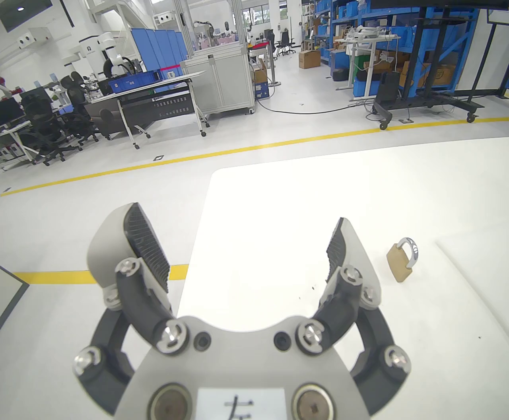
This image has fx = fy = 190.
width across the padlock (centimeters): 3.7
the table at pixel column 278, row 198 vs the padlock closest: padlock
